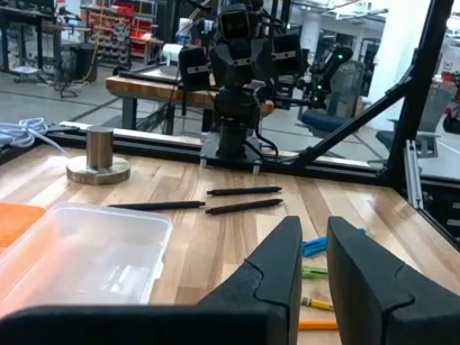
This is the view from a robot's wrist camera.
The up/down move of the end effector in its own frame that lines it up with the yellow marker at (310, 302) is 8.1 inches down.
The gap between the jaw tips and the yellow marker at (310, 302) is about 11.9 inches.
